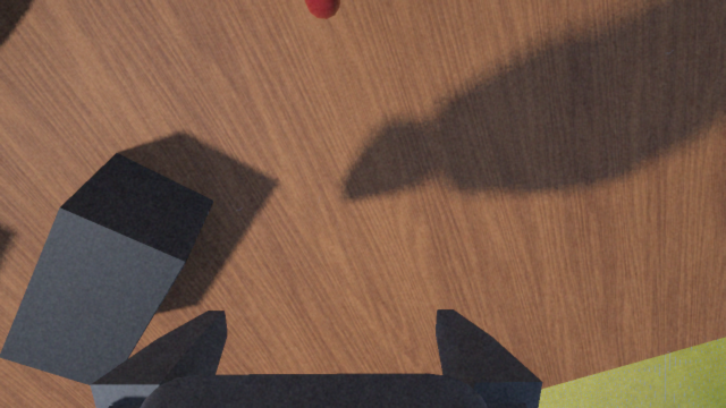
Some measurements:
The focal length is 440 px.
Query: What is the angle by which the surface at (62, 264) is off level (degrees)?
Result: 0 degrees
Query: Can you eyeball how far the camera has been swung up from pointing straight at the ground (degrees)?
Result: 31 degrees
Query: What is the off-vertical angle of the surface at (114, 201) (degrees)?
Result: 0 degrees
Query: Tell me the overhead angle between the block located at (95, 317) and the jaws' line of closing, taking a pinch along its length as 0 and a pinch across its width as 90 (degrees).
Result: 56 degrees
